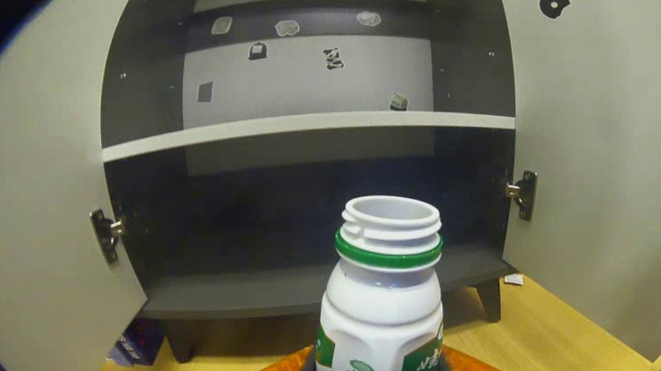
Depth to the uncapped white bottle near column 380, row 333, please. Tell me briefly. 84 millimetres or so.
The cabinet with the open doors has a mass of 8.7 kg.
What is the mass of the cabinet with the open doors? 8.7 kg
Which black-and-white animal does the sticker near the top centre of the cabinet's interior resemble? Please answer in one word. Panda
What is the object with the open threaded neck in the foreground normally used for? Holding liquids
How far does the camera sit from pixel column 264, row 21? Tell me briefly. Looks like 473 millimetres.
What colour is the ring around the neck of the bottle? Green
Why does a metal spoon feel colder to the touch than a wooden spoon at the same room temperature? Metal conducts heat away from the hand faster than wood does.
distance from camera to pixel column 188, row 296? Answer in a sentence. Pixel column 188, row 296 sits about 280 millimetres away.
